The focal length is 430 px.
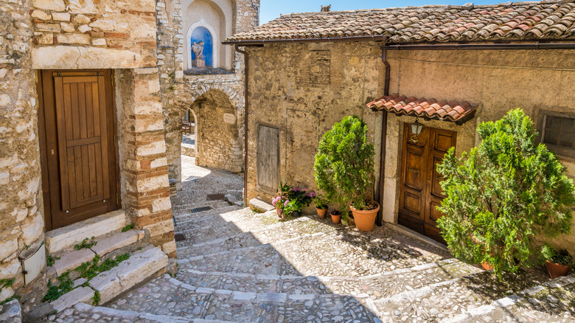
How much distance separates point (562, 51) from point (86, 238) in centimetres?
589

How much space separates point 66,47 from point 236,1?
1169 cm

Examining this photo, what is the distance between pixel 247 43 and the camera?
9.14m

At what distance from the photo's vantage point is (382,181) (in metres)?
7.36

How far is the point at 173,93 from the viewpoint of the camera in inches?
544

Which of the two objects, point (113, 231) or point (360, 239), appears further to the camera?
point (360, 239)

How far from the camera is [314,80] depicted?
26.9 feet

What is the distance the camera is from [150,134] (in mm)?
5320

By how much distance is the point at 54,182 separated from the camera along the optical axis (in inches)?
185

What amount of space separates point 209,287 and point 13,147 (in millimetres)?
2710

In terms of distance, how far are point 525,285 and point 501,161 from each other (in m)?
1.57

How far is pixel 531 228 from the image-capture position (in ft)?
16.2

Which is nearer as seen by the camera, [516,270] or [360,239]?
[516,270]

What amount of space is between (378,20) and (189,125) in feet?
59.3

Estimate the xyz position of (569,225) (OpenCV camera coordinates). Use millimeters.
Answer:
(3119, 705, 4703)

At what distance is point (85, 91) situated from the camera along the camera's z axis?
4.87m

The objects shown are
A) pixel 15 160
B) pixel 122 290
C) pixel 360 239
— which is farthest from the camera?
pixel 360 239

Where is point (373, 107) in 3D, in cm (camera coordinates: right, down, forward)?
(136, -86, 675)

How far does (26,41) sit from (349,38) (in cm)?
470

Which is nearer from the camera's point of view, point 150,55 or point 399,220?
point 150,55

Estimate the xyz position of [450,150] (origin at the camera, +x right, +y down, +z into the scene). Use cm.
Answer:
(207, -14, 538)

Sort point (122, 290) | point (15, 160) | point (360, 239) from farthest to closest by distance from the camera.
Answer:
point (360, 239) > point (122, 290) > point (15, 160)

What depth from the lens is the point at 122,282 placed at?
4676mm
